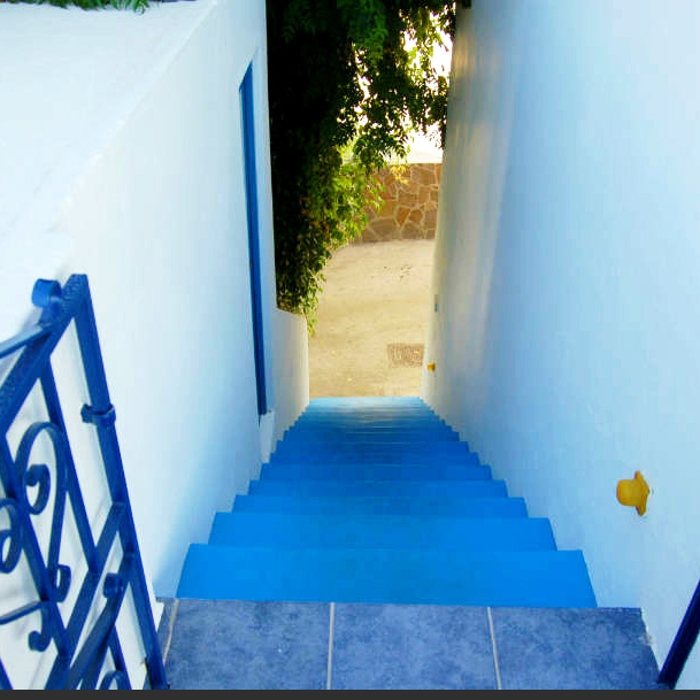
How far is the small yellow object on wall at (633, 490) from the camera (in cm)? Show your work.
Opposite edges: (638, 470), (638, 515)
Real size: about 12.3 cm
Apparent size = 515 - 470 = 45 px
Focal length: about 700 px
Depth = focal length * real size / apparent size = 700 * 12.3 / 45 = 191.3 cm
